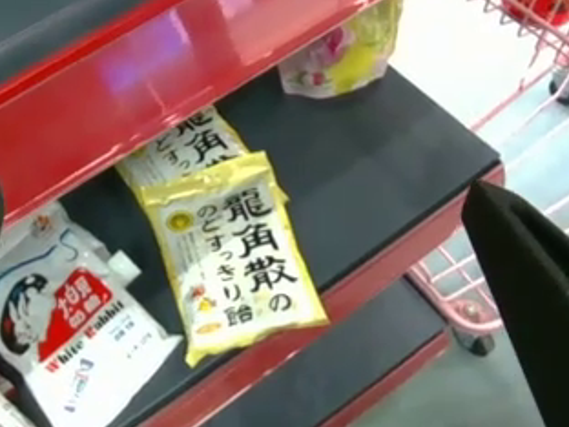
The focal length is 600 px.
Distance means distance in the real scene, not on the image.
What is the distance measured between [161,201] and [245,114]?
148 mm

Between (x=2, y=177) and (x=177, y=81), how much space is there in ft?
0.214

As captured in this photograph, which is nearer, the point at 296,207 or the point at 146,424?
the point at 146,424

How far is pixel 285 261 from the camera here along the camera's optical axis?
1.864 feet

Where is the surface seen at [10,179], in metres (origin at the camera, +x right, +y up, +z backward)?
(-0.086, 0.011, -0.179)

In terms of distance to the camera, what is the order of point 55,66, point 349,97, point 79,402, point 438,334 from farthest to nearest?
1. point 438,334
2. point 349,97
3. point 79,402
4. point 55,66

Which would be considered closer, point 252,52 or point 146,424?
point 252,52

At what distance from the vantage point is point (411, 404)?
1025 millimetres

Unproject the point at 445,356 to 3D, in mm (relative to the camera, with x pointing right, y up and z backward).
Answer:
(268, -244, -1066)

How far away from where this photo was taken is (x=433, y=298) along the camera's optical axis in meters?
0.991

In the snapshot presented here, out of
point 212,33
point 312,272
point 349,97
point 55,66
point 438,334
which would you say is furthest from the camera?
point 438,334

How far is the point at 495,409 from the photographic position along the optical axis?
103.3cm

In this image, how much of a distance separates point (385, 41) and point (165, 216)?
1.033 ft

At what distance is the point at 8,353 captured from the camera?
0.503 meters

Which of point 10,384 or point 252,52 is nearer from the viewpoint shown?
point 252,52

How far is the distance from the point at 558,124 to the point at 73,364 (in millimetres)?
1075

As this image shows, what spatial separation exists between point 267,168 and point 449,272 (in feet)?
1.660

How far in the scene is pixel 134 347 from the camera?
52.8 centimetres

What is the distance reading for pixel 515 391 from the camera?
1.052m

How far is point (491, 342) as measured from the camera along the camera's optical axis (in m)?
1.063

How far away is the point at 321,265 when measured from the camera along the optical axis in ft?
1.951

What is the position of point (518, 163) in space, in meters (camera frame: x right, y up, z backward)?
(0.427, 0.091, -1.193)

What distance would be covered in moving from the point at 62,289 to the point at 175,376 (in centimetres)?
13.1
